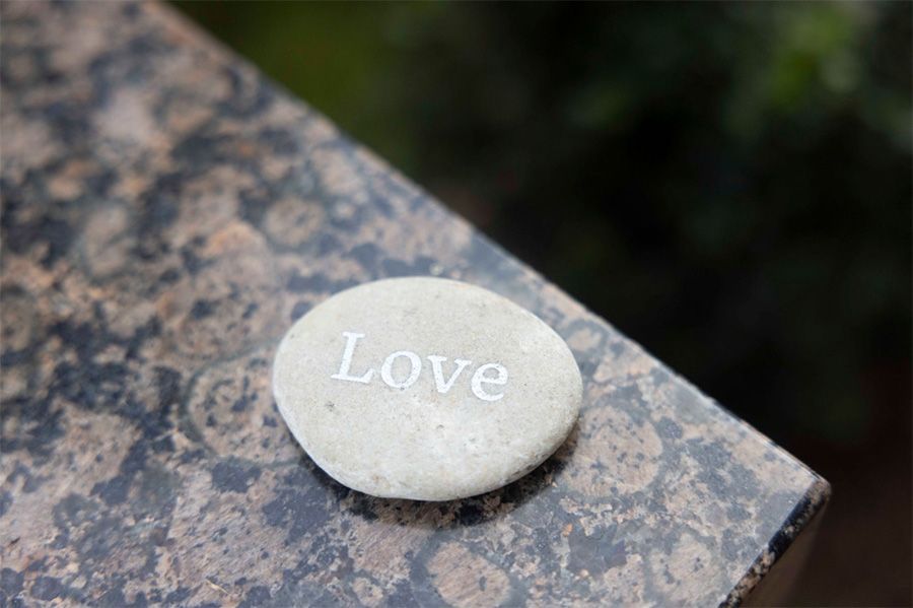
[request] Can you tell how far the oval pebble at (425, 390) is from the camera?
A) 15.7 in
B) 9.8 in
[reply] B)
